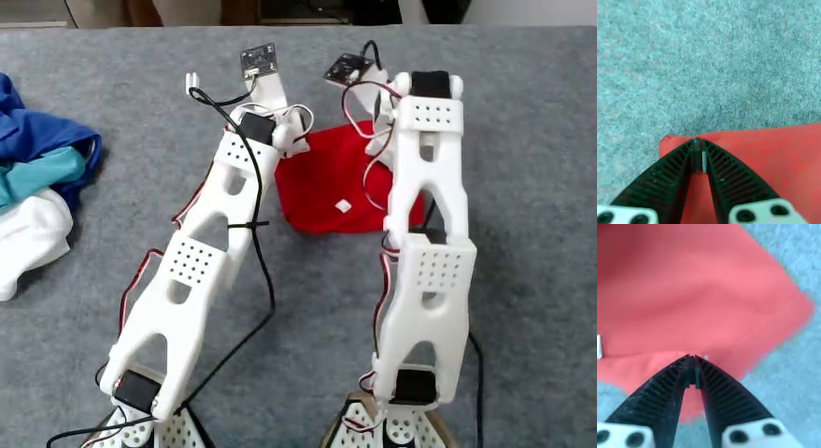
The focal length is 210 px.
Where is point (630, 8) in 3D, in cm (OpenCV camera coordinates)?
(-4.8, -6.3, 13.0)

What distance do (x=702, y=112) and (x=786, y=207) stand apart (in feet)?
0.257

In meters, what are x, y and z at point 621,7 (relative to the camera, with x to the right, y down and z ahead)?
(-0.053, -0.063, 0.129)

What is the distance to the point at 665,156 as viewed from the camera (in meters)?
0.110

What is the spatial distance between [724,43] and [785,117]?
0.229ft

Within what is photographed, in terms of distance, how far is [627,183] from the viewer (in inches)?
5.02

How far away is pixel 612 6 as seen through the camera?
12.8 centimetres

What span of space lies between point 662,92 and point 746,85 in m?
0.058

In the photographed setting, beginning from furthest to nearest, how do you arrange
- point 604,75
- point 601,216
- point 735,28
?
point 735,28 > point 604,75 > point 601,216

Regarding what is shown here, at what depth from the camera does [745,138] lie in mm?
139

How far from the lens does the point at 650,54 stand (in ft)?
0.435

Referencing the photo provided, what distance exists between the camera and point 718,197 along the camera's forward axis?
0.286ft

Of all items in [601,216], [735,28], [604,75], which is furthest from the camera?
[735,28]

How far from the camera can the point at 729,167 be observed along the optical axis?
0.102 m

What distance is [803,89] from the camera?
16.3 cm

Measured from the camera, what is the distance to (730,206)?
0.080 m

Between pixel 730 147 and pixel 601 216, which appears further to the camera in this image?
pixel 730 147

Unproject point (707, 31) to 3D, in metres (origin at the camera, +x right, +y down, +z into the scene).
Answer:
(-0.001, -0.054, 0.143)

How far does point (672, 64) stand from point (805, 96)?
102 mm

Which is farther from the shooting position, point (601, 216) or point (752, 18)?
point (752, 18)

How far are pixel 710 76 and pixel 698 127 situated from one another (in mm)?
34

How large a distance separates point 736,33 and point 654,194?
0.379ft
